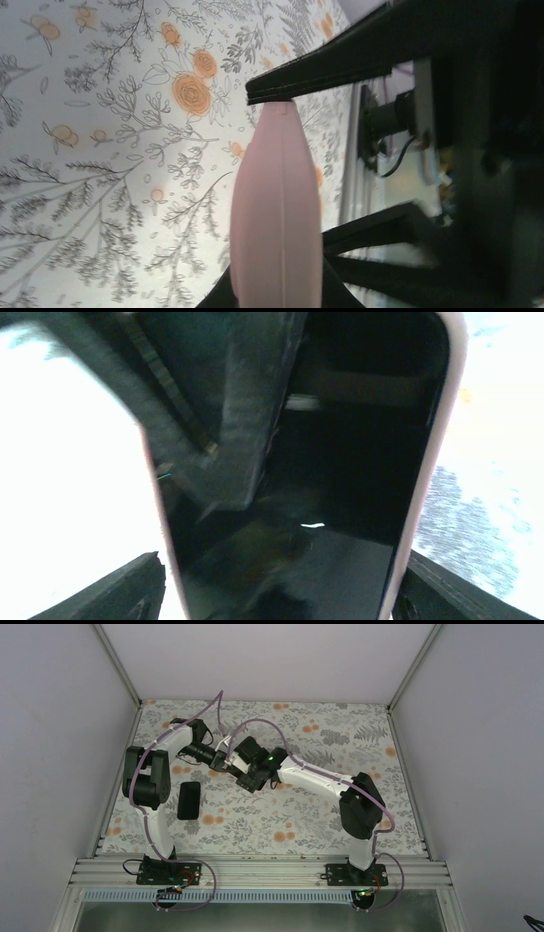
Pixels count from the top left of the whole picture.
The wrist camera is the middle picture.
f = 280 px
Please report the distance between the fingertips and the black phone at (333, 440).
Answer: The fingertips are 2in from the black phone at (333, 440).
